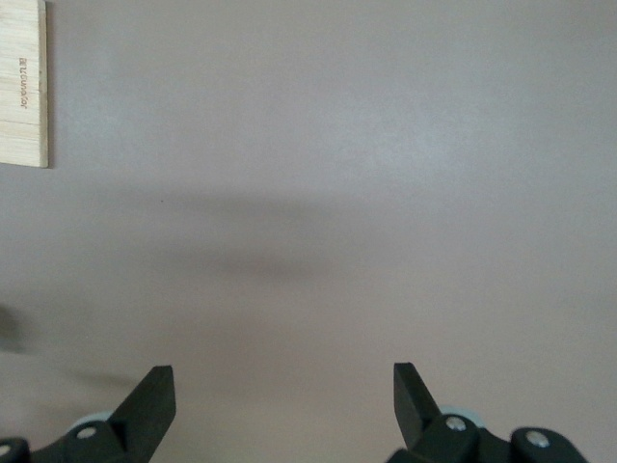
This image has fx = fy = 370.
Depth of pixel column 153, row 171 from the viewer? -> I'd estimate 57.0 cm.
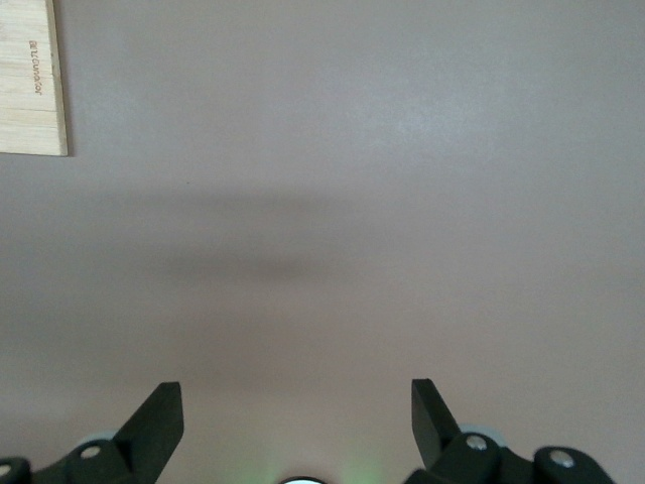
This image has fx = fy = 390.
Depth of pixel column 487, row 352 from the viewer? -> I'd estimate 61.7 cm.
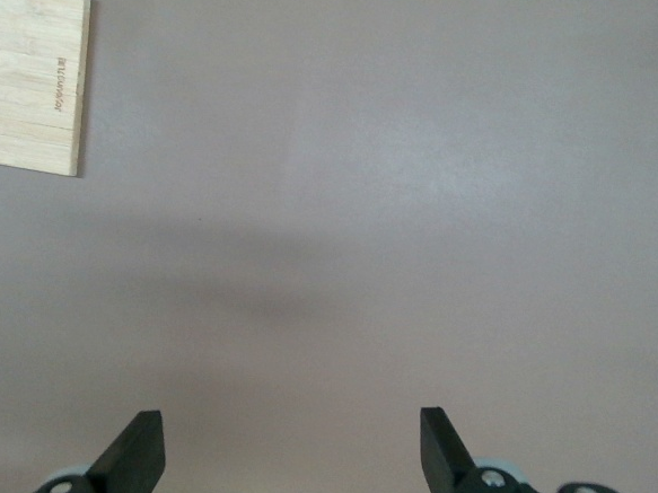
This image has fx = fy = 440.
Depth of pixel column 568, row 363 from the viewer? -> I'd estimate 60.3 cm.
